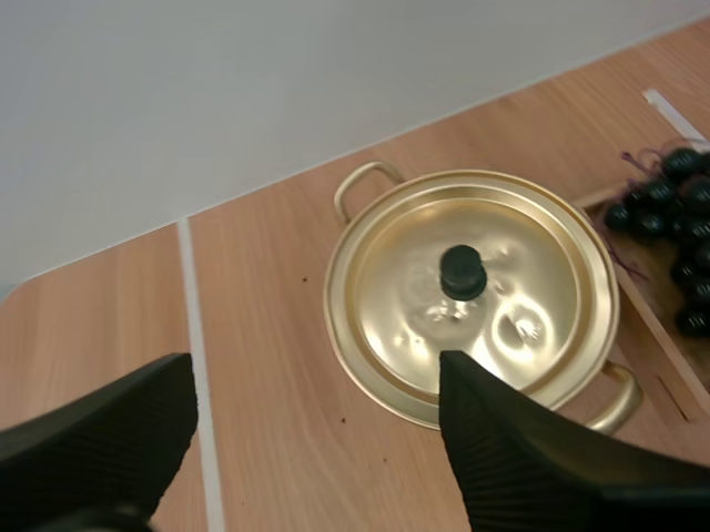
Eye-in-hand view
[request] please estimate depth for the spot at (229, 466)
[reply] 314 mm
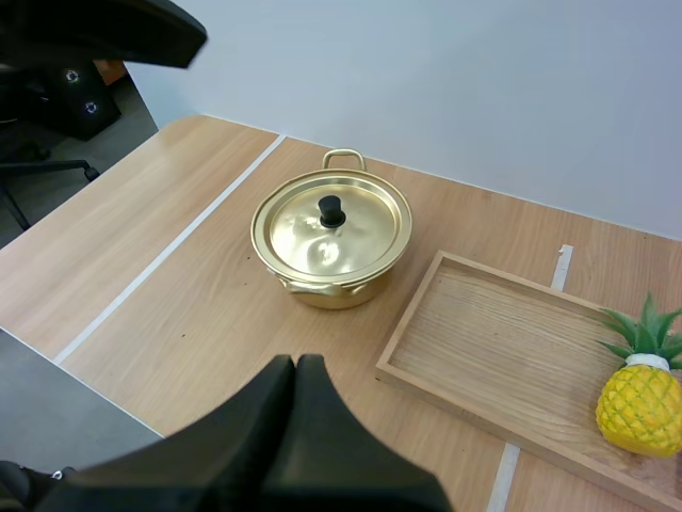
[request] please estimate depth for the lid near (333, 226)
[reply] 426 mm
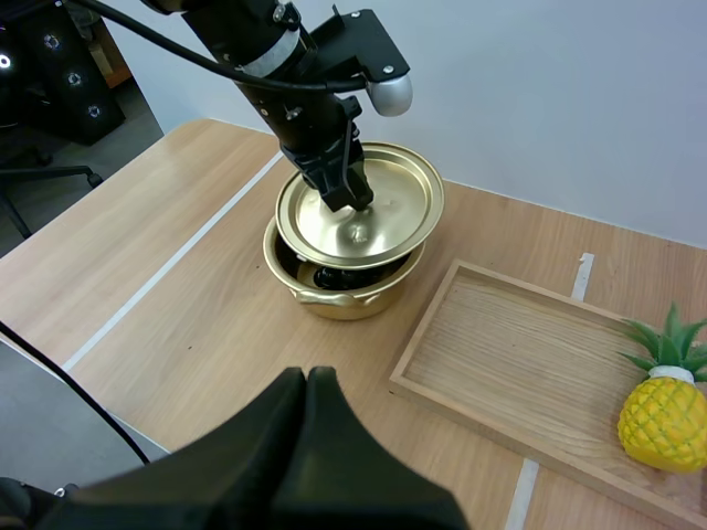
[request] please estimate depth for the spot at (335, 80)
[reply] 308 mm
